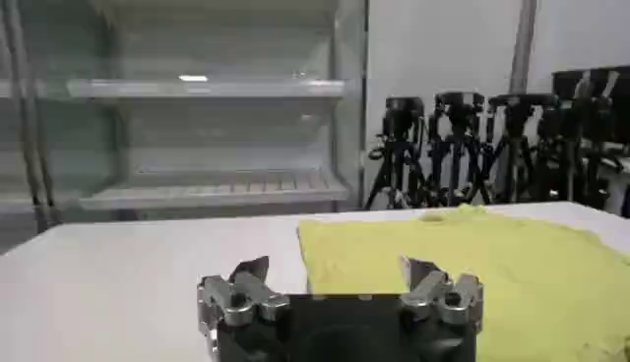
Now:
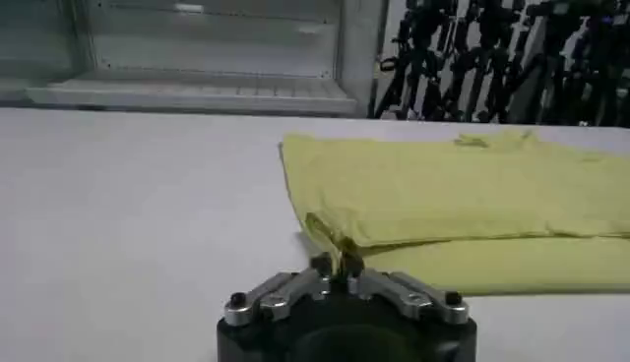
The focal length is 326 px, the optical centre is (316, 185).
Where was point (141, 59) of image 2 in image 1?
[167, 165]
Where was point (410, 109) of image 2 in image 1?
[399, 191]
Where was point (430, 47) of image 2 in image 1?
[408, 139]
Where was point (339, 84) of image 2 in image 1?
[334, 173]
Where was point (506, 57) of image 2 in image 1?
[477, 141]
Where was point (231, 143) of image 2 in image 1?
[246, 241]
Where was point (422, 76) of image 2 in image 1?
[404, 164]
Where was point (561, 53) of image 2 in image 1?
[523, 134]
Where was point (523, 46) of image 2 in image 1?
[491, 129]
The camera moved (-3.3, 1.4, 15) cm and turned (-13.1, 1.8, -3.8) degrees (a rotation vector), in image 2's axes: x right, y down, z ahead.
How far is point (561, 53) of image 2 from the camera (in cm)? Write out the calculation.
Same point in image 1: (523, 134)
Lens distortion: small
Without the rotation = (523, 134) rotated by (13.1, -1.8, 3.8) degrees = (526, 70)
Shift in x = 526 - 561 = -35 px
Pixels from centre = 526 - 316 = 210 px
Depth = (focal length · move right - pixels from centre · move ahead) / shift = (326 · (-3.3) - 210 · 15) / (-35) = (-1075.8 - 3150) / (-35) = -4225.8 / (-35) = 120.7 cm
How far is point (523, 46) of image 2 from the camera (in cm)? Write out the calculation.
Same point in image 1: (491, 129)
Lens distortion: small
Without the rotation = (491, 129) rotated by (13.1, -1.8, 3.8) degrees = (495, 62)
Shift in x = 495 - 523 = -28 px
Pixels from centre = 495 - 316 = 179 px
Depth = (focal length · move right - pixels from centre · move ahead) / shift = (326 · (-3.3) - 179 · 15) / (-28) = (-1075.8 - 2685) / (-28) = -3760.8 / (-28) = 134.3 cm
